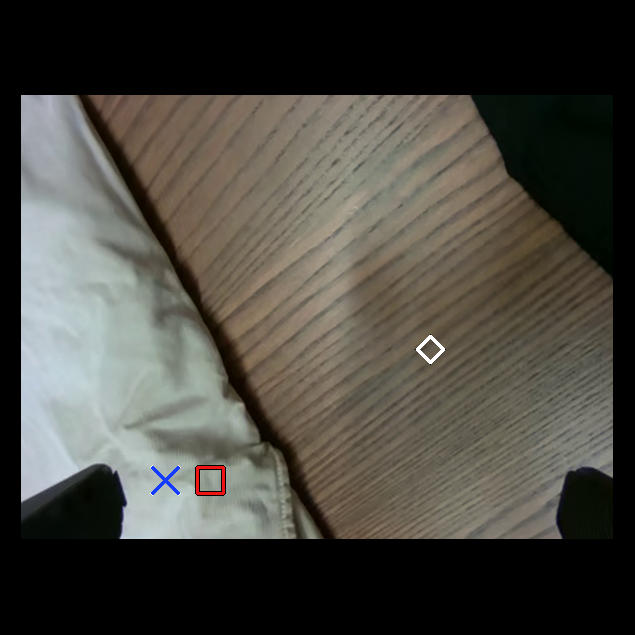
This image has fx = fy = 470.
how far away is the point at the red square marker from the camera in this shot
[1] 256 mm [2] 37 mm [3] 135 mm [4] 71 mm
1
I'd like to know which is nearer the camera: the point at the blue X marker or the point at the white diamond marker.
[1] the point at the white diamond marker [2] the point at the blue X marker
1
